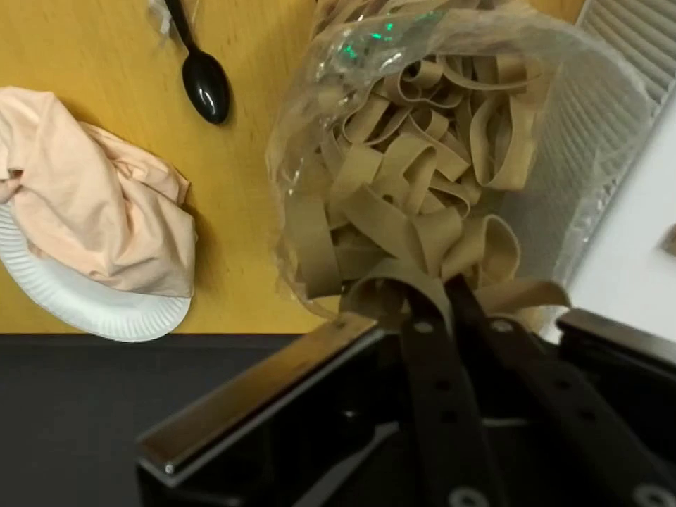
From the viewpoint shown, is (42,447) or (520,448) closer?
(520,448)

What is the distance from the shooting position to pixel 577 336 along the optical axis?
121 mm

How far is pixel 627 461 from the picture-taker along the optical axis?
74 mm

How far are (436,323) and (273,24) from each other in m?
0.34

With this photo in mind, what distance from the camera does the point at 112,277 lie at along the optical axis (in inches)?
18.34

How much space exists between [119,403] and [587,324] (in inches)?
23.27

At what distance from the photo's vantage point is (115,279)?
466mm

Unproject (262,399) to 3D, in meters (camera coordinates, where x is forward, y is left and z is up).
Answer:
(0.097, 0.014, -0.027)

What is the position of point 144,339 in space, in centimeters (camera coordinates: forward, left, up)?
(60.7, 22.6, -10.1)

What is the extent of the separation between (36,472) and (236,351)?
0.776 ft

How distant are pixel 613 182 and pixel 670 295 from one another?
0.08 metres

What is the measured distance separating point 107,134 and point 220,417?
432 millimetres

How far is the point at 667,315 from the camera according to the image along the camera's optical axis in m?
0.30

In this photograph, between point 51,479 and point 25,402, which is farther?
point 25,402

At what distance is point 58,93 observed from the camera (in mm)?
462

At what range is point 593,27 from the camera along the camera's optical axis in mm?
316

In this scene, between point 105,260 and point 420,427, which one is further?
point 105,260

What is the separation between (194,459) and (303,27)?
0.37 m

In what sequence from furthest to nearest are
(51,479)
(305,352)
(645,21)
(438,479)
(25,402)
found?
(25,402) > (51,479) > (645,21) > (305,352) > (438,479)

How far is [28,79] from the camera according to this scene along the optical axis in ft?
1.51

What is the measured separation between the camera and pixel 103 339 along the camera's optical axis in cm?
66.0

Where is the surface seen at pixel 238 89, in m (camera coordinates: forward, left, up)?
(0.430, 0.083, 0.136)

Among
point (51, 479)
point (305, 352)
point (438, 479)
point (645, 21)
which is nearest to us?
point (438, 479)
